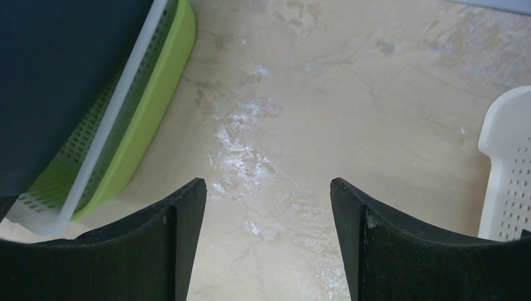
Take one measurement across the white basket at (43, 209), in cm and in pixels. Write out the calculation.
Physical span ≈ 27.0 cm
Edge pixels: (32, 231), (165, 37)
Apparent span = sqrt((165 - 32)^2 + (231 - 37)^2) = 235 px
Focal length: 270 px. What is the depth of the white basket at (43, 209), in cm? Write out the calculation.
Depth = focal length * physical span / apparent span = 270 * 27.0 / 235 = 31.0 cm
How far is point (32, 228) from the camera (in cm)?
30.6
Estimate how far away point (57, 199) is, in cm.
34.4
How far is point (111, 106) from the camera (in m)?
0.289
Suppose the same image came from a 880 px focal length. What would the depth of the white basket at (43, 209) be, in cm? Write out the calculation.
Depth = focal length * physical span / apparent span = 880 * 27.0 / 235 = 101.1 cm
